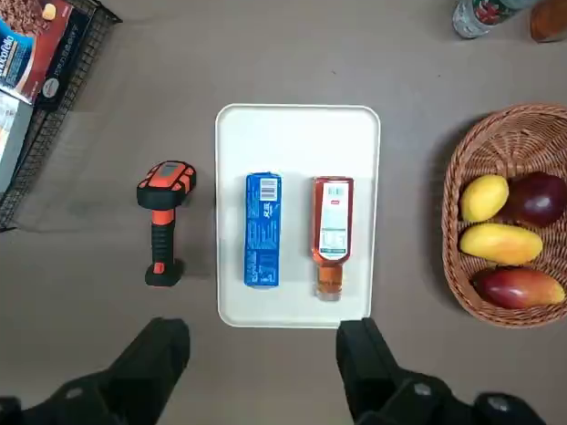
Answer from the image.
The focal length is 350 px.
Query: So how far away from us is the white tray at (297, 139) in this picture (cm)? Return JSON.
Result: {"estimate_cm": 57.8}
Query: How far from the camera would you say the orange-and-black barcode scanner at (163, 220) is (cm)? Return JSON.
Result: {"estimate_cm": 51.8}
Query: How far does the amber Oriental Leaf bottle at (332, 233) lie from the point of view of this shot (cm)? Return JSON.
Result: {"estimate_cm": 53.7}
